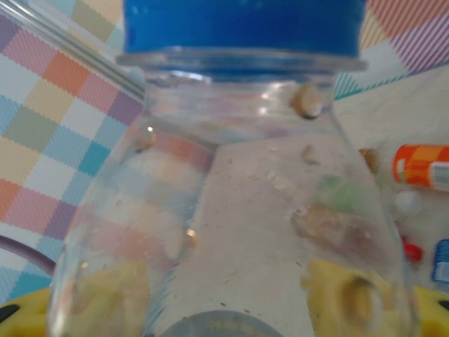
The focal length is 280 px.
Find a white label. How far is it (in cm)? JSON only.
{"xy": [438, 168], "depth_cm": 32.6}
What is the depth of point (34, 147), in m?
0.653
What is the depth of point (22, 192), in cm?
62.8
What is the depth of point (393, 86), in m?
0.497
